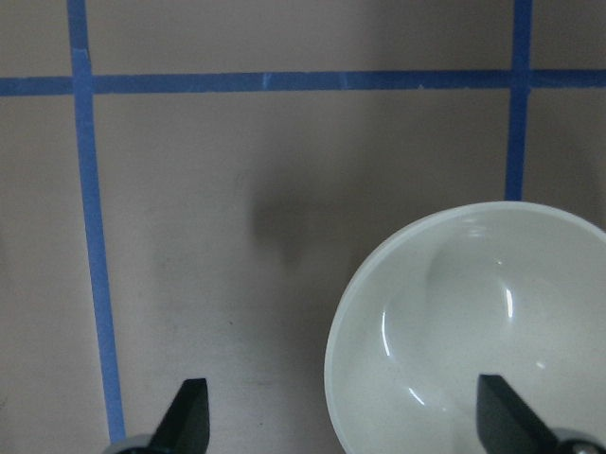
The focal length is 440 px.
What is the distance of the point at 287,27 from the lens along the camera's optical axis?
0.227 metres

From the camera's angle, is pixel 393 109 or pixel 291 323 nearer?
pixel 393 109

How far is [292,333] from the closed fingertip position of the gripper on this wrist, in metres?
0.099

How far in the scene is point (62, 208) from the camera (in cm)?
24.2

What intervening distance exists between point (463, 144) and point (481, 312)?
0.097 metres

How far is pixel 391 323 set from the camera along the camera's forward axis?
0.836ft

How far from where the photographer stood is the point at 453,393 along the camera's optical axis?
260mm

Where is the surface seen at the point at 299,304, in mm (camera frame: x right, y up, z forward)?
(-3, -44, 254)

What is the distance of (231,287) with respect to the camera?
251 millimetres

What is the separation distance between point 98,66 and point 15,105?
50mm

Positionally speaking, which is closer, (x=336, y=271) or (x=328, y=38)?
(x=328, y=38)

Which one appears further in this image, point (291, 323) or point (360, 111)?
point (291, 323)

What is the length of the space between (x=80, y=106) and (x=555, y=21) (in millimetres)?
254

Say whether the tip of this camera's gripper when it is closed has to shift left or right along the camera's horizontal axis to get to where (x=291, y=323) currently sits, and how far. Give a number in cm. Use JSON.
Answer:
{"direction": "left", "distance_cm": 2.1}

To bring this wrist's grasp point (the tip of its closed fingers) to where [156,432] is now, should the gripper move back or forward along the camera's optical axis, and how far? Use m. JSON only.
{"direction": "back", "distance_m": 0.047}

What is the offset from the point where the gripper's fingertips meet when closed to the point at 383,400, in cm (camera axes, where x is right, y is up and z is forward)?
(3.0, -3.6, 7.8)

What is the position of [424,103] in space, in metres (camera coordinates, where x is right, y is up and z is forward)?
(0.064, 0.067, 0.235)

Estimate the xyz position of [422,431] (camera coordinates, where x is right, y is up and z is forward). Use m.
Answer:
(0.065, -0.112, 0.242)

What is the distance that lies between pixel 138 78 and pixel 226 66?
4.7cm

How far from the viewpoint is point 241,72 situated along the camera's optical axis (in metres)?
0.230

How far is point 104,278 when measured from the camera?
0.818 ft

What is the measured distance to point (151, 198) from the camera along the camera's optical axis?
0.242 metres

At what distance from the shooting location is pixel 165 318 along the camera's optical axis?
0.833 ft

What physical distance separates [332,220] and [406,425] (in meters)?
0.119

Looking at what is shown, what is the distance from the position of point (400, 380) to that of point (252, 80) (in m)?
0.187
